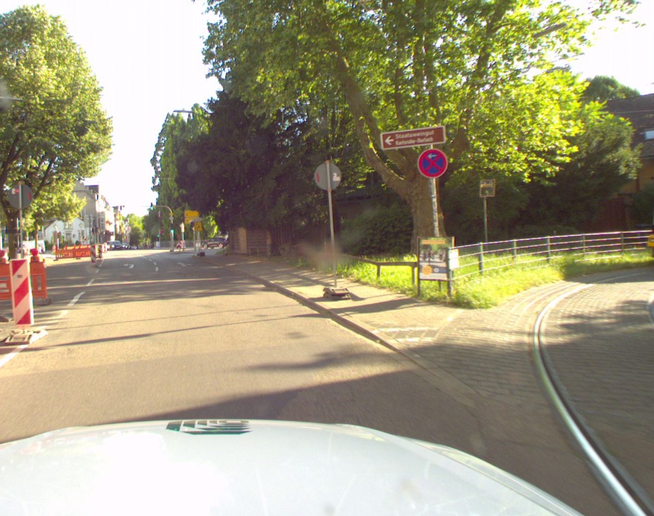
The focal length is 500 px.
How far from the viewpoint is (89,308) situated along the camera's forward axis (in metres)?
10.3

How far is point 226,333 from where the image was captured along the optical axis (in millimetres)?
7448

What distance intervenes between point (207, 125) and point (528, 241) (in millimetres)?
19931

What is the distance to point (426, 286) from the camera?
1173 centimetres

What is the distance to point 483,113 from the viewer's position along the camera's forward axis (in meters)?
24.7

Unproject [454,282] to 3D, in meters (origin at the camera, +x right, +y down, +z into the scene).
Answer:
(2.31, 0.45, 10.84)

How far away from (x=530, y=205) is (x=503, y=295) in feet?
59.0

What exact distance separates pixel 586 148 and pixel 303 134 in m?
13.2

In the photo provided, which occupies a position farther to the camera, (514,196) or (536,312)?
(514,196)

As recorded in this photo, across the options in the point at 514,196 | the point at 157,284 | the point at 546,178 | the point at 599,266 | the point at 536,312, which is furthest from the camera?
the point at 514,196

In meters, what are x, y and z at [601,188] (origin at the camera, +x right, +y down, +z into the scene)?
(12.30, -3.34, 27.61)

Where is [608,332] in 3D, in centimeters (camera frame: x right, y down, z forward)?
(353, 94, 789)

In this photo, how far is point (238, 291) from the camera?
13.4m

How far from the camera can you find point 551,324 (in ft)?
27.7

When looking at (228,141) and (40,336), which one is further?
(228,141)

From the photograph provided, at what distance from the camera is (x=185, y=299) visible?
1162 centimetres

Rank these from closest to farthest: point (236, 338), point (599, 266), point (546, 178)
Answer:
point (236, 338), point (599, 266), point (546, 178)

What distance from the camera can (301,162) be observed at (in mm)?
33028

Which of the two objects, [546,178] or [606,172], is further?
[606,172]

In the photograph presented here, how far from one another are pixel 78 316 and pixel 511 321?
24.9ft

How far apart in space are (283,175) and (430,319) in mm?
23834

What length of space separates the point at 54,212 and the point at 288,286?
40.8 m

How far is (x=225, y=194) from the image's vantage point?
109ft
